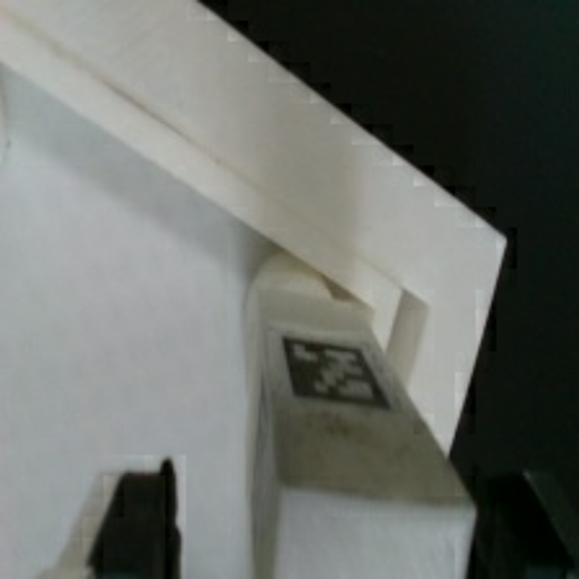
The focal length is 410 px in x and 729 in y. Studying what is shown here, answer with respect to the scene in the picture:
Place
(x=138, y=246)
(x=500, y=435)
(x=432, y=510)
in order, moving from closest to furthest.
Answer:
(x=432, y=510) → (x=138, y=246) → (x=500, y=435)

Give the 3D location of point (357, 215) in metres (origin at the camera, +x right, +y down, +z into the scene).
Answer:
(0.020, -0.012, 0.126)

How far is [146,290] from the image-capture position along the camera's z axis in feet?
0.483

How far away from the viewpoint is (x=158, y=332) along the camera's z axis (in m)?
0.150

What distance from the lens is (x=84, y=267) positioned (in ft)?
0.470

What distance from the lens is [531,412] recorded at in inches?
7.03

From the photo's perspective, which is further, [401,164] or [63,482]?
[63,482]

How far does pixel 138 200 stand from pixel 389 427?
10.2 cm

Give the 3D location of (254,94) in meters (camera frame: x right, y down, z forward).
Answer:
(-0.011, -0.031, 0.116)

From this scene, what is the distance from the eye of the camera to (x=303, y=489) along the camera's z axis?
60 millimetres

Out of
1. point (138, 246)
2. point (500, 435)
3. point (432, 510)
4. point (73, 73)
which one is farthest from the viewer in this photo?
point (500, 435)

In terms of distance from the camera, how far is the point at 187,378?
154 millimetres

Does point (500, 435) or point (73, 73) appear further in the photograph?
point (500, 435)

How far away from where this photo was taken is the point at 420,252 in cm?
13.0

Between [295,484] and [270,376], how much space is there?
0.087ft

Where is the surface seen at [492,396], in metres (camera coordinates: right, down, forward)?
(0.085, 0.027, 0.175)

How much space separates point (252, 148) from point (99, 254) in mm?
63

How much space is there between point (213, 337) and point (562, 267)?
14.4 centimetres

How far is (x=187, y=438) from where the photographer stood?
0.516 feet

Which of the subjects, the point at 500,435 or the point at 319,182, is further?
the point at 500,435

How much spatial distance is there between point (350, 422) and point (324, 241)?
5.4 centimetres

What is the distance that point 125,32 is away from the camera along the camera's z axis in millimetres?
110

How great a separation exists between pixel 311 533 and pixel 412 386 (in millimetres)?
84
